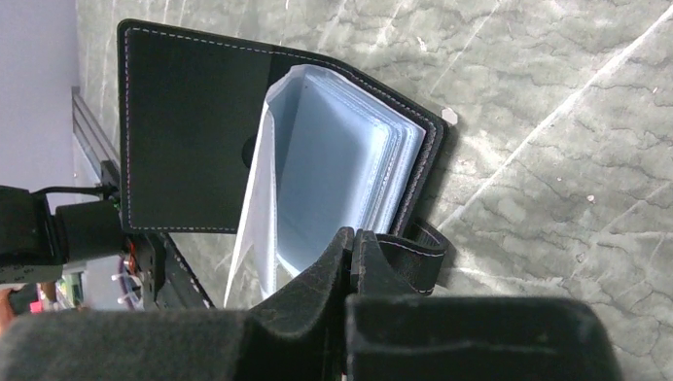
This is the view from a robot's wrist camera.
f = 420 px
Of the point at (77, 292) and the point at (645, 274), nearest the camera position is the point at (645, 274).
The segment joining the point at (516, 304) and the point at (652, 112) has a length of four inches.
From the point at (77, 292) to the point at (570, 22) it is thirty-six inches.
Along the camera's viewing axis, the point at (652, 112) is four inches out.
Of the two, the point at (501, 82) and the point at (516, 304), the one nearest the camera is the point at (516, 304).
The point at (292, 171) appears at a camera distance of eight inches.
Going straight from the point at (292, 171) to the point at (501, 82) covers four inches.
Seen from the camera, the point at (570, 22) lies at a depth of four inches.
